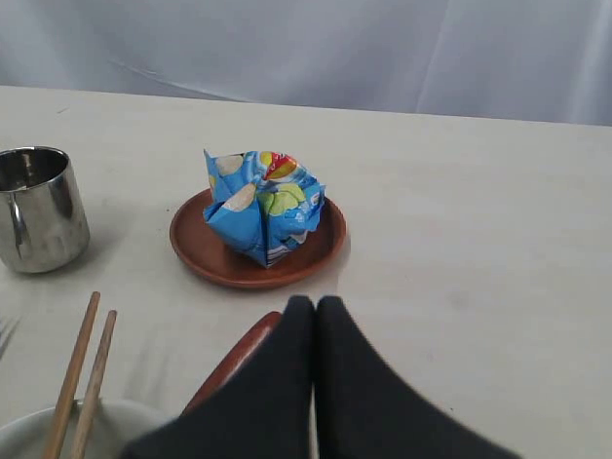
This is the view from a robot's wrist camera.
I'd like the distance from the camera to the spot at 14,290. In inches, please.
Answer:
14.3in
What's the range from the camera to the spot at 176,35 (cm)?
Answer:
86.8cm
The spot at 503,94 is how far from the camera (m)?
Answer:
0.821m
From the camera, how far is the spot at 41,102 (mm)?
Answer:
649mm
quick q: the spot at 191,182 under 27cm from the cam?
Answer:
nope
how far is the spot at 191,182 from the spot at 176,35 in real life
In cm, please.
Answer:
48.9cm
